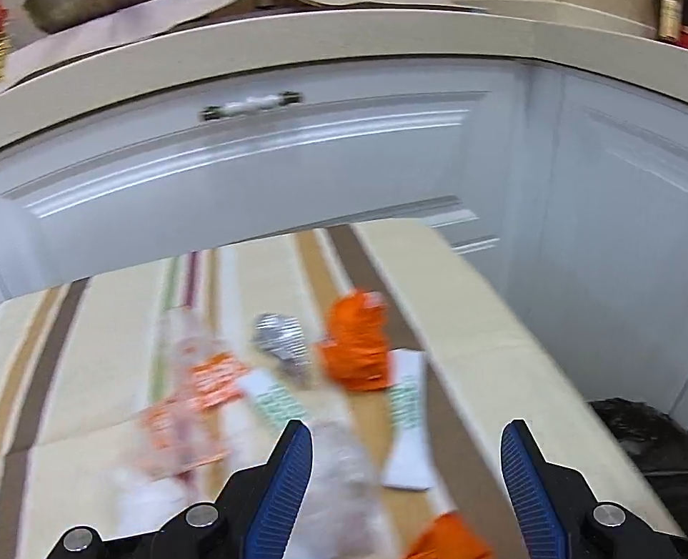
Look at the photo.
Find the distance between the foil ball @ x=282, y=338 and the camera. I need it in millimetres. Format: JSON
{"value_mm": 289}
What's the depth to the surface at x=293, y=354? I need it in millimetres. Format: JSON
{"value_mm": 278}
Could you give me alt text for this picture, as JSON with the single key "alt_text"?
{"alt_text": "A two-fingered gripper above a striped tablecloth scattered with crumpled wrappers and small packets, with pale cabinets behind."}
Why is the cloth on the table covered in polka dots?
The cloth doesn't have polka dots; it has stripes in colours such as brown, tan and green on a cream background.
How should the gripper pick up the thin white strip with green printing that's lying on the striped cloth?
Pinch it gently across its narrow middle.
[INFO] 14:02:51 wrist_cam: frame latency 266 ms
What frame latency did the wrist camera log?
The wrist camera logged a frame latency of 266 ms.
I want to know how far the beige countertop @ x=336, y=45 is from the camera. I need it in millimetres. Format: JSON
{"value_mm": 465}
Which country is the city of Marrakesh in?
Marrakesh is in Morocco.
